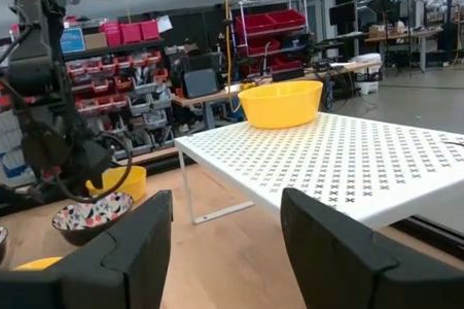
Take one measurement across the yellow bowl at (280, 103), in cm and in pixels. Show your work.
True span ≈ 9.9 cm
Edge pixels: (245, 110), (319, 99)
Span in pixels = √((319 - 245)² + (110 - 99)²) = 75 px
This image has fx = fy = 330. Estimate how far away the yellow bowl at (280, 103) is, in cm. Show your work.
Distance from the camera = focal length × true span / span in pixels = 330 × 9.9 / 75 = 43.6 cm
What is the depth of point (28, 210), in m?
0.686
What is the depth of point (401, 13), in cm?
459.3
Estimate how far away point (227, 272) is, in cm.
39.3
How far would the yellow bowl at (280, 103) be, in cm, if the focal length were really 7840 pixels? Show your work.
Distance from the camera = focal length × true span / span in pixels = 7840 × 9.9 / 75 = 1034.9 cm
